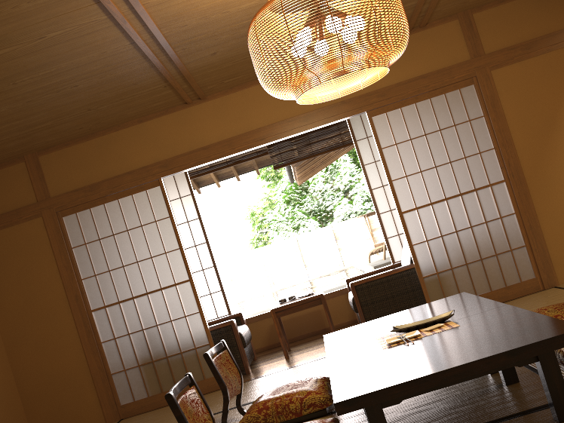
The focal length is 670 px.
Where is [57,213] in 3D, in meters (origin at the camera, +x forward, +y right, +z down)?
(5.97, -2.00, 0.01)

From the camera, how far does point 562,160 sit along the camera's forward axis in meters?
5.79

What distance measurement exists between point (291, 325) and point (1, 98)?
13.6 feet

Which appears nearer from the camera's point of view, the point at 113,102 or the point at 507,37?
the point at 113,102

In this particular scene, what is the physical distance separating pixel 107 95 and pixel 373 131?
227 centimetres

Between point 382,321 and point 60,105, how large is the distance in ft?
9.17

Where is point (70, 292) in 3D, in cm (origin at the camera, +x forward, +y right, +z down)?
(590, -188, 72)

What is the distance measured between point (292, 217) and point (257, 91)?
39.3ft

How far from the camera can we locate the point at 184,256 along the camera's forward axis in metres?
5.90

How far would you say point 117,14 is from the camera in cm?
370

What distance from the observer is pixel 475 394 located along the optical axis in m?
3.31

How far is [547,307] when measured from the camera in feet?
13.5

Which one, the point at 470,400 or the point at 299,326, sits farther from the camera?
the point at 299,326

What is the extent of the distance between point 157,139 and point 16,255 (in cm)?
164

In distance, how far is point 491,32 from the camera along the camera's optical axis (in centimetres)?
588

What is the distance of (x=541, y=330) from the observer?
267 centimetres

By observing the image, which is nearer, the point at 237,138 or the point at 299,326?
the point at 237,138

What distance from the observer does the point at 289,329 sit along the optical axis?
748cm

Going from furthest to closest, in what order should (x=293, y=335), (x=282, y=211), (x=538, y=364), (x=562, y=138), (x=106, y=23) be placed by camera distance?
(x=282, y=211), (x=293, y=335), (x=562, y=138), (x=106, y=23), (x=538, y=364)

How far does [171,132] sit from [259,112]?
79cm

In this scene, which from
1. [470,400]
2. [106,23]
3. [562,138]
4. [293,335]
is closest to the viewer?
[470,400]

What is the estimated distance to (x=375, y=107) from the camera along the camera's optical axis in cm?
588

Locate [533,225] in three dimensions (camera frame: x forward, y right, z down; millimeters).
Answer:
(5763, 2161, 119)
